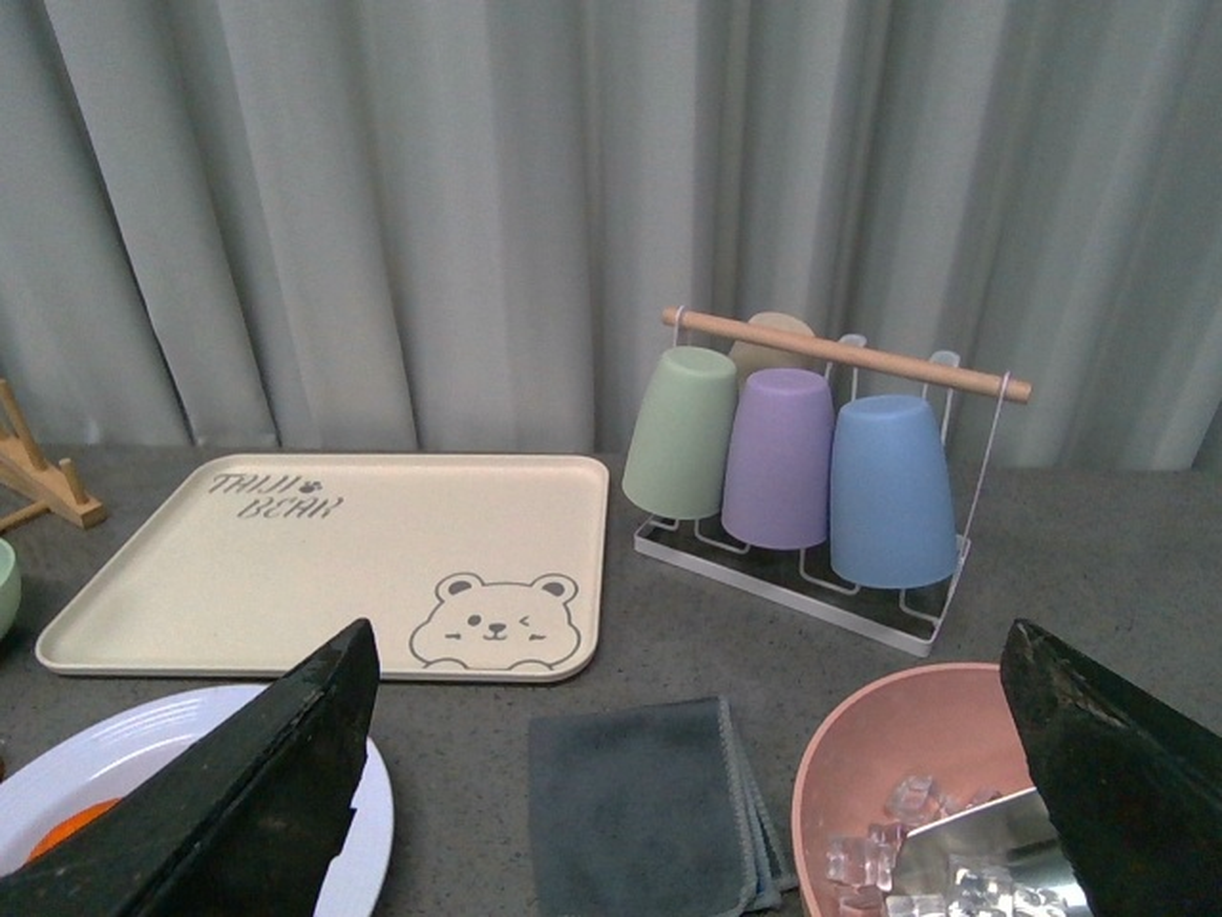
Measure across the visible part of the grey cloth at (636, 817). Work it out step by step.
Real span ≈ 12.4 cm
Opposite edges: (529, 830), (762, 802)
Apparent span = √((762 - 529)² + (830 - 802)²) = 235 px
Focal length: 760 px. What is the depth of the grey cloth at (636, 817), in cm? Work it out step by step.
Distance = focal length × real span / apparent span = 760 × 12.4 / 235 = 40.1 cm
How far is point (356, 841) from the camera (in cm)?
36.6
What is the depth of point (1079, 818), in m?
0.09
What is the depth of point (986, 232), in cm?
65.1
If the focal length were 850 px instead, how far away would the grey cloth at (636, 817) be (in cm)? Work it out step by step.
Distance = focal length × real span / apparent span = 850 × 12.4 / 235 = 44.9 cm
